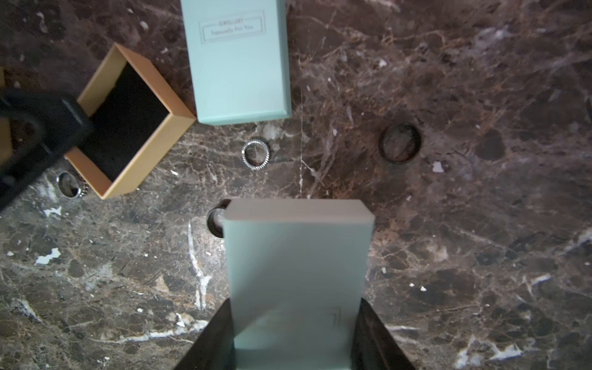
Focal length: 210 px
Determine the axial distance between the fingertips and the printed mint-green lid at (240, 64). ~6.0 centimeters.
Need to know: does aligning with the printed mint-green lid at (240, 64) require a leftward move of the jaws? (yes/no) Yes.
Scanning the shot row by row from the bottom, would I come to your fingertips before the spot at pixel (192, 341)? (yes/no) No.
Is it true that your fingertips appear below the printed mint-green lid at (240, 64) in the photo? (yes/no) Yes.
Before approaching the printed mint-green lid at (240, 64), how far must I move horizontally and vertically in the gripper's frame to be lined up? 2.8 centimeters left and 9.4 centimeters up.
